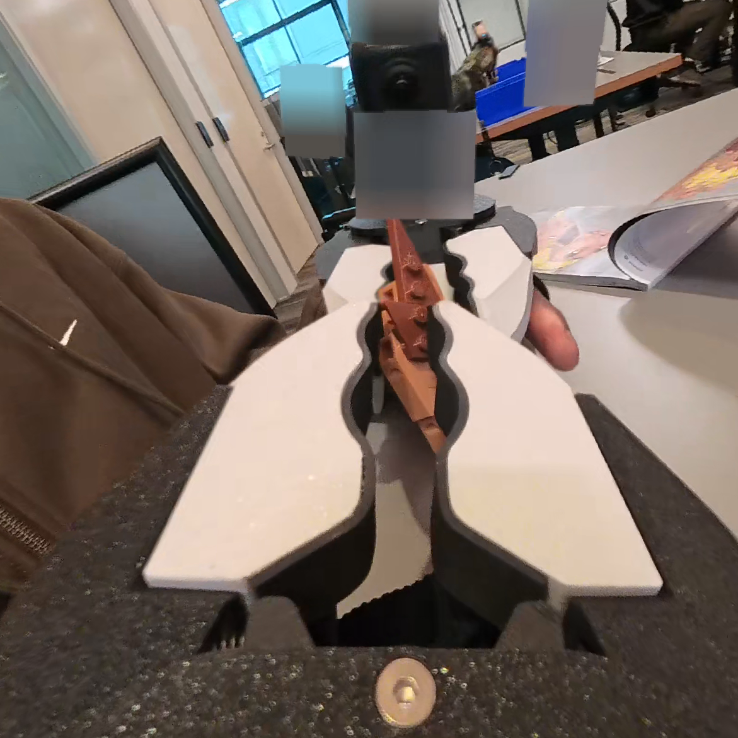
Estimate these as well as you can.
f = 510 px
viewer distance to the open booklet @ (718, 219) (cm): 35
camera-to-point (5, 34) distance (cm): 198
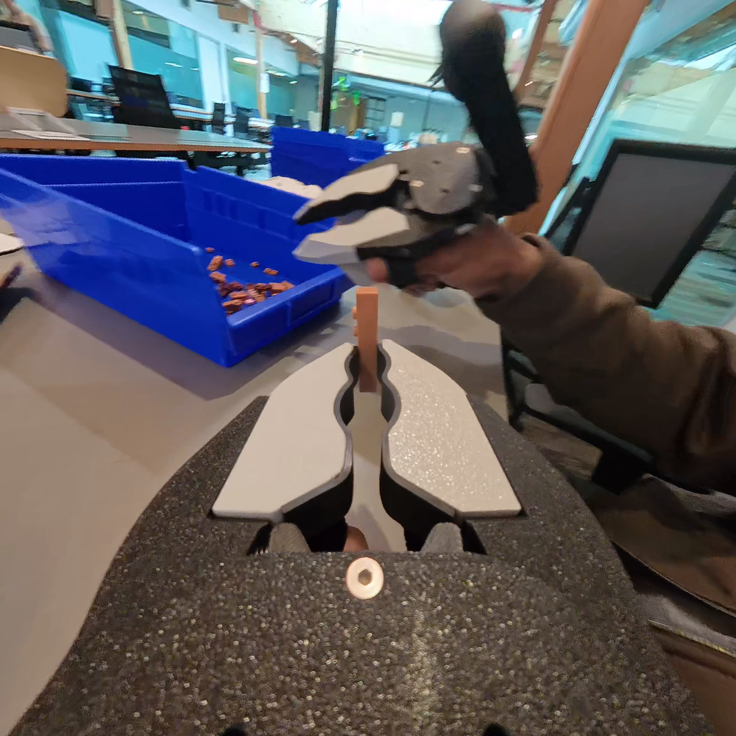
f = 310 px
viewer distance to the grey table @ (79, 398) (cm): 21
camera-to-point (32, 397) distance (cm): 20
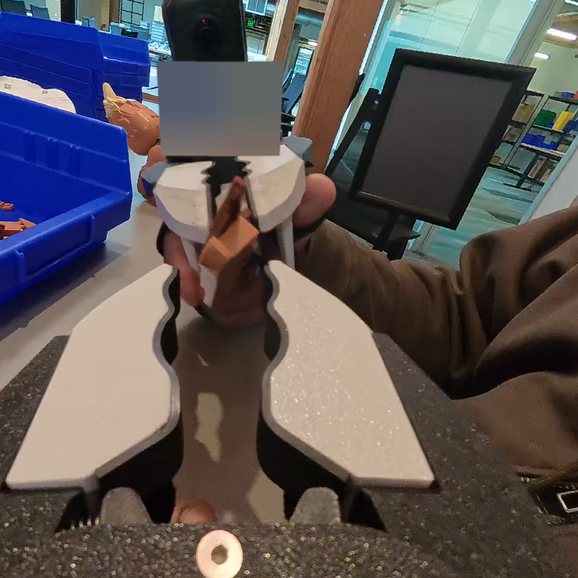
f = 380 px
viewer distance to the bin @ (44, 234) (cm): 22
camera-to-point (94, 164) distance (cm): 31
